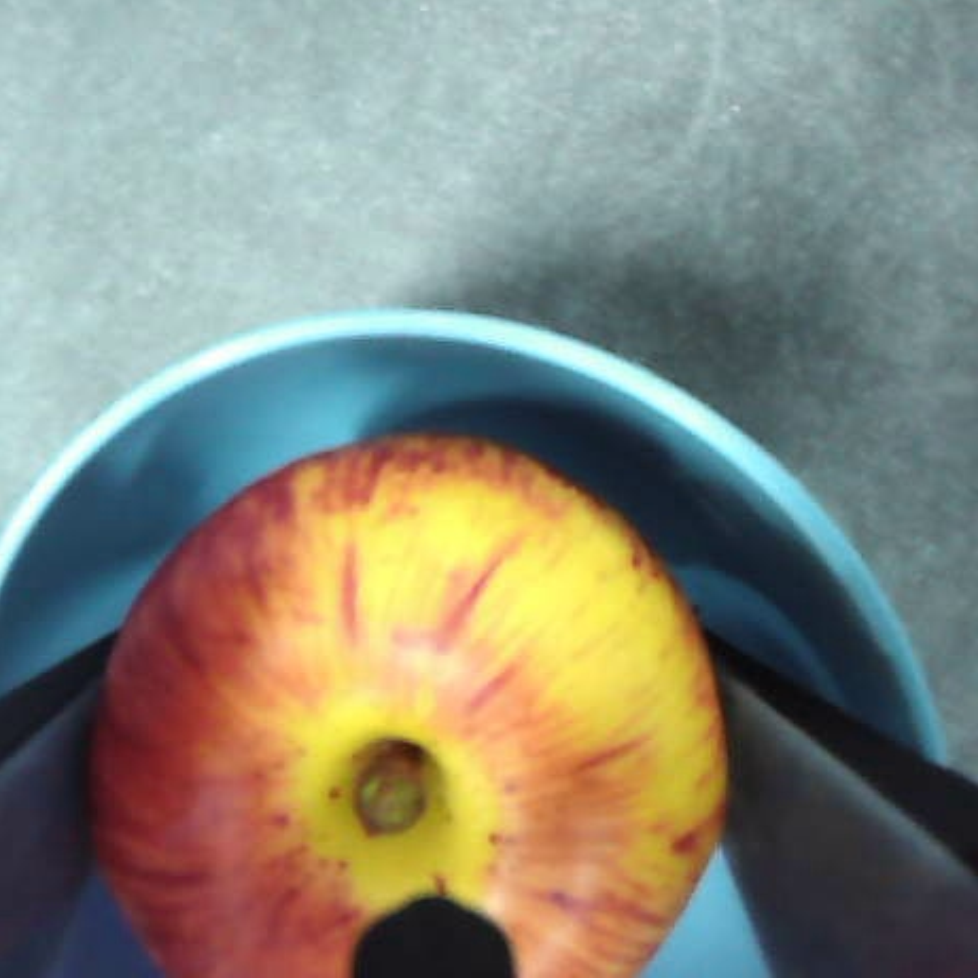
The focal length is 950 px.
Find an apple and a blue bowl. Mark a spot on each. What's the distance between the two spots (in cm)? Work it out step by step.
Apple: pixel (414, 675), depth ≈ 9.0 cm
Blue bowl: pixel (773, 575), depth ≈ 11.9 cm
Offset in the image plane ≈ 4.5 cm
Depth offset = 11.9 - 9.0 = 2.9 cm
Total distance = sqrt(offset in the image plane^2 + depth offset^2) = sqrt(4.5^2 + 2.9^2) = 5.4 cm
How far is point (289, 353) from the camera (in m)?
0.11
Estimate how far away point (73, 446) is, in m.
0.11
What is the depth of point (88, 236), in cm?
17.5
